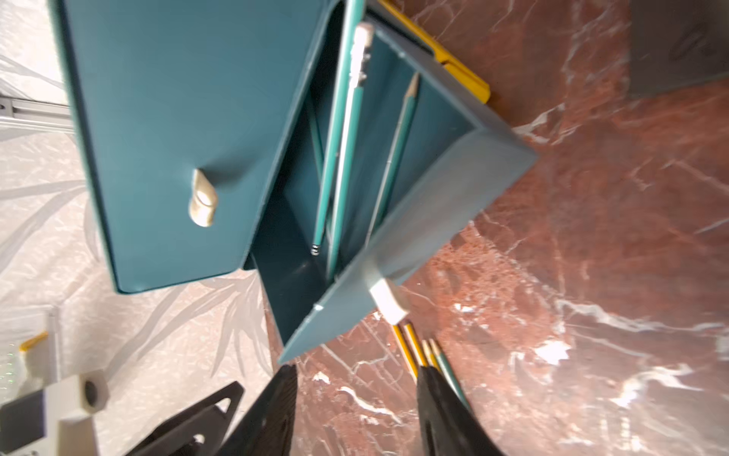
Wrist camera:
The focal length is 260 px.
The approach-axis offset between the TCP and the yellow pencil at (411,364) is 121 mm.
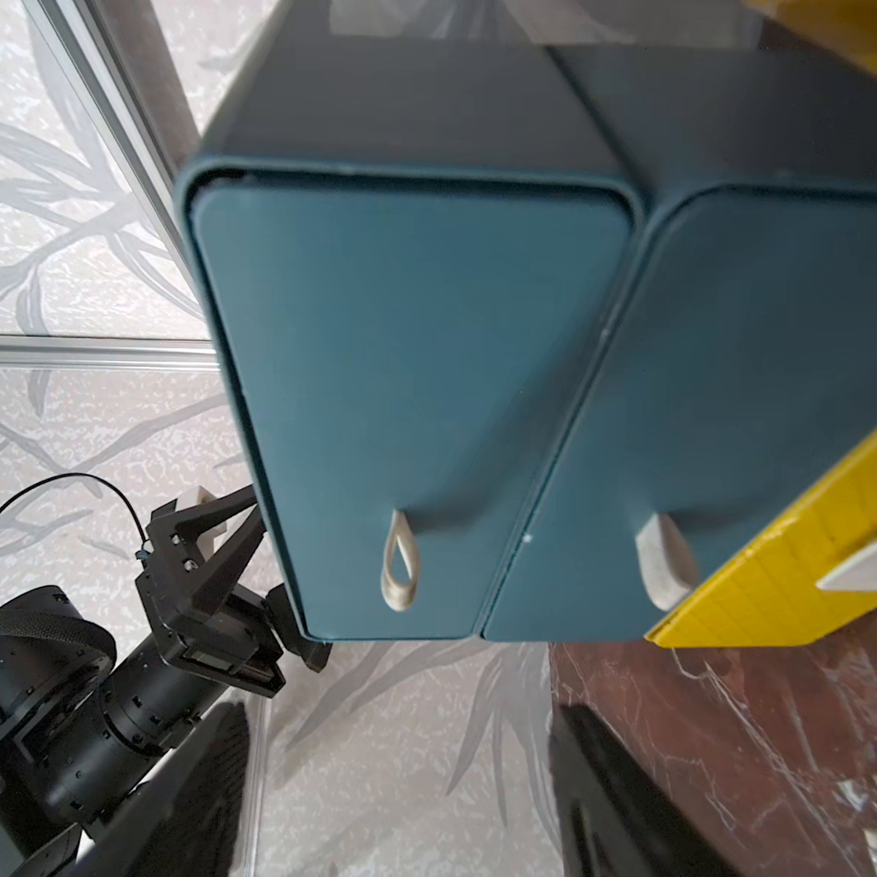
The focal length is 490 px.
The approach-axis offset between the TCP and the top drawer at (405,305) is 24 mm.
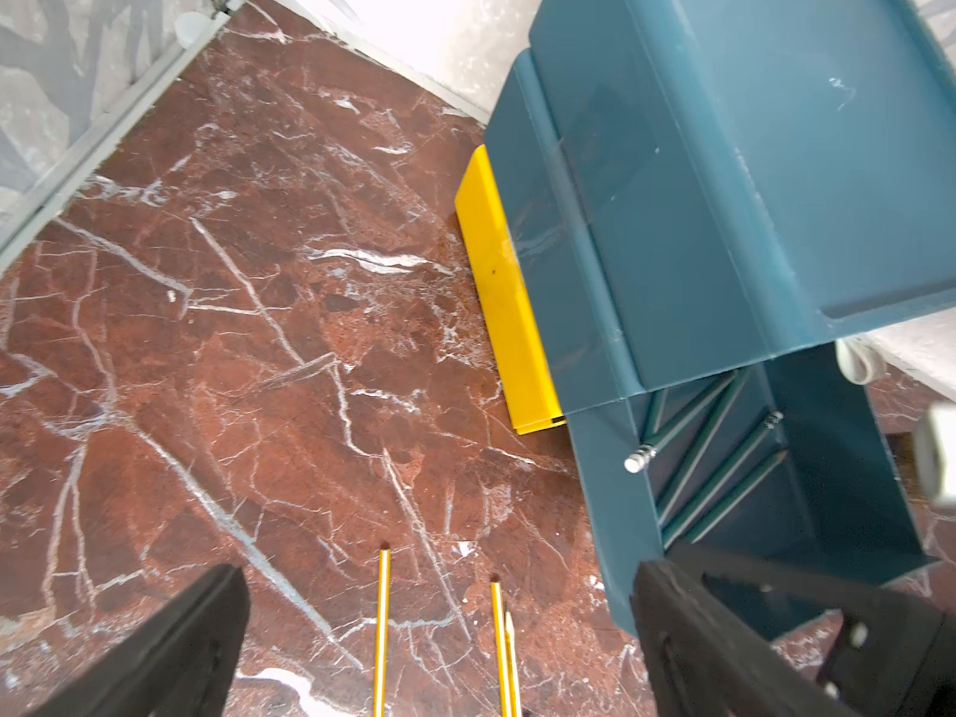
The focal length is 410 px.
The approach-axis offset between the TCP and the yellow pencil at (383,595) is 118 mm.
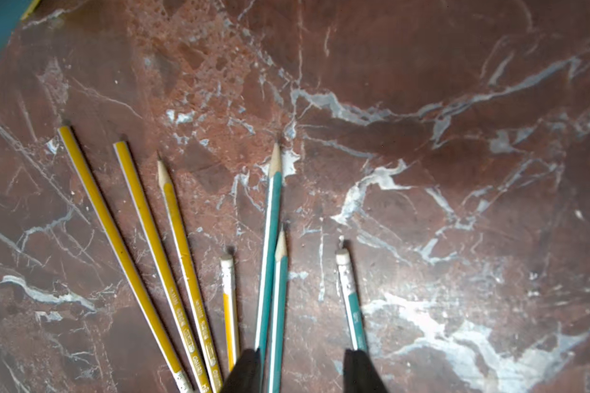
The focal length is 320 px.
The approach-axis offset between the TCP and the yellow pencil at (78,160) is 129 mm.
